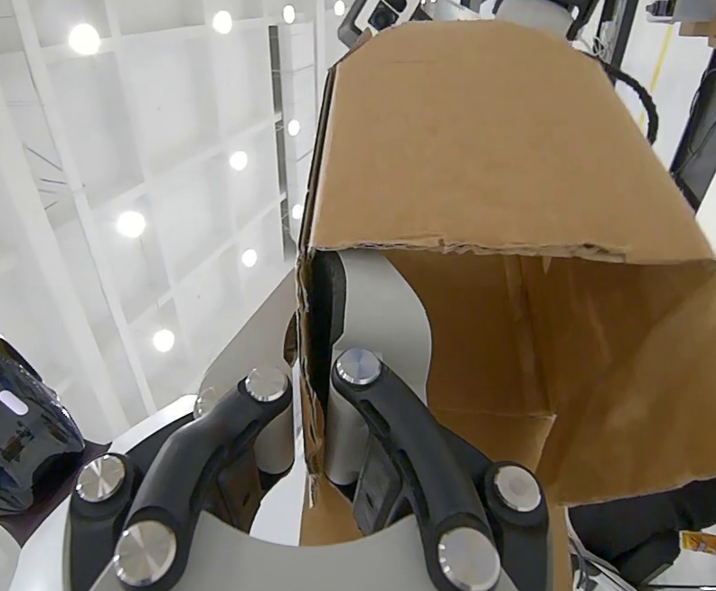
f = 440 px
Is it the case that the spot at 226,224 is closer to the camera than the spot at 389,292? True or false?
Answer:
False
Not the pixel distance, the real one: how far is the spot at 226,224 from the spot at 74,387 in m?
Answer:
2.16
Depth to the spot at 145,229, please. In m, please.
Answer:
3.85
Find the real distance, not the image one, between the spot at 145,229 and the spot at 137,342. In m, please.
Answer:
1.09
